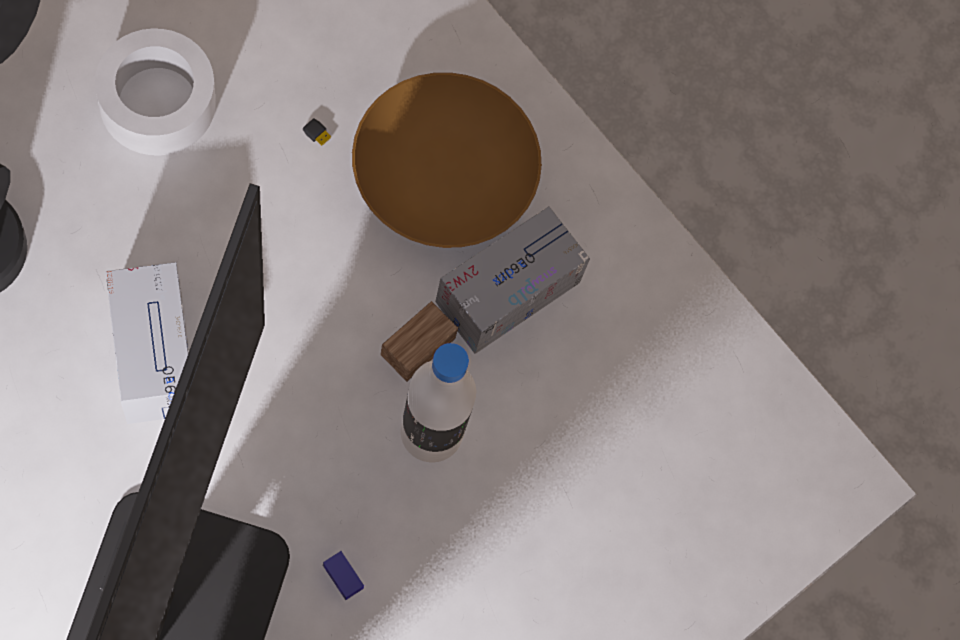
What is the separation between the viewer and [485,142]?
6.330ft

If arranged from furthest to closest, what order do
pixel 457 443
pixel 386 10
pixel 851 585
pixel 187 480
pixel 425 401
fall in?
1. pixel 851 585
2. pixel 386 10
3. pixel 457 443
4. pixel 425 401
5. pixel 187 480

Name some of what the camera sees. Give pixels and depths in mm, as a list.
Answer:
- bowl (446, 160): 1921 mm

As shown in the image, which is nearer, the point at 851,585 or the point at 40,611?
the point at 40,611

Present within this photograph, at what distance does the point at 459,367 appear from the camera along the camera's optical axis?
1615 mm

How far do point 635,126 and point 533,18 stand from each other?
0.762 ft

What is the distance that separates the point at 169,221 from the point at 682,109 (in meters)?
1.23

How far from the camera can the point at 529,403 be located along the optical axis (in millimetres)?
1853

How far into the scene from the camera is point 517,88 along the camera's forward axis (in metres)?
1.96

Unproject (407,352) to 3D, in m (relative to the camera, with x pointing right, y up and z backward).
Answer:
(-0.069, -0.031, -1.820)

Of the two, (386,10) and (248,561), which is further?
(386,10)

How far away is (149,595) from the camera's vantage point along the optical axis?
4.929 feet

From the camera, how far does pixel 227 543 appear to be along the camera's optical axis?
1772 millimetres

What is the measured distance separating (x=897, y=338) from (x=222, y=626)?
1400 millimetres

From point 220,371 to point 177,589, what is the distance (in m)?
0.32

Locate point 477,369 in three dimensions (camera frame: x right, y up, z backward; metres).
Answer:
(-0.002, -0.048, -1.859)

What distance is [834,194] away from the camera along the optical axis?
2896 millimetres

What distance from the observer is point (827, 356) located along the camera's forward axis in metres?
2.81
